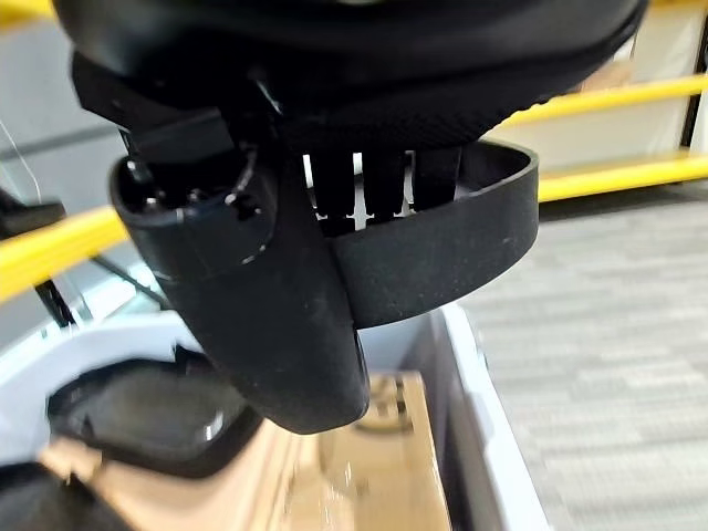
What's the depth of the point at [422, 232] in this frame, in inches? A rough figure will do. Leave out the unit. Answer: 3
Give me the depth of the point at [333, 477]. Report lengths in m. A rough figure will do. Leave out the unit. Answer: 0.28
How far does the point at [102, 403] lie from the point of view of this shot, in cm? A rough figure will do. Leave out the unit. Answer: 39
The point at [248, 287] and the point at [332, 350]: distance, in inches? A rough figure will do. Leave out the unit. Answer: 1
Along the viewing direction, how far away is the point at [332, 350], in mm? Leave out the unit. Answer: 78
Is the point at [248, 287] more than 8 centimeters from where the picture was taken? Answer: no
